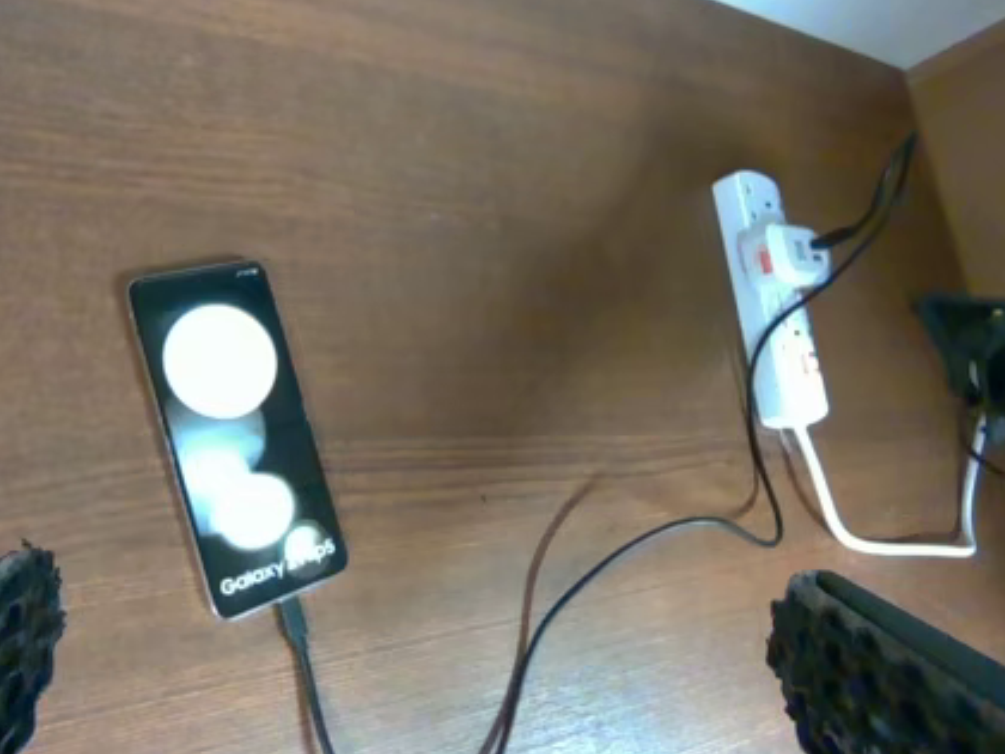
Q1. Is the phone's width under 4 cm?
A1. no

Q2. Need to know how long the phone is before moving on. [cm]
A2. 16.6 cm

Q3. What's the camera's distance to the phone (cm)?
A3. 37.8 cm

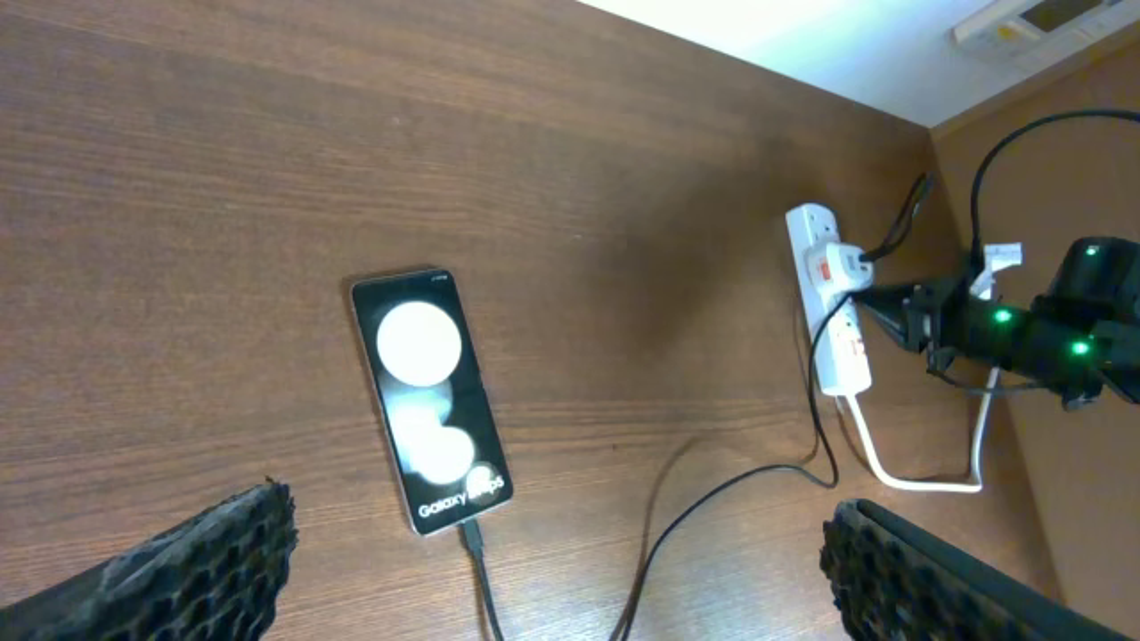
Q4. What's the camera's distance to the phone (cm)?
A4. 37.7 cm

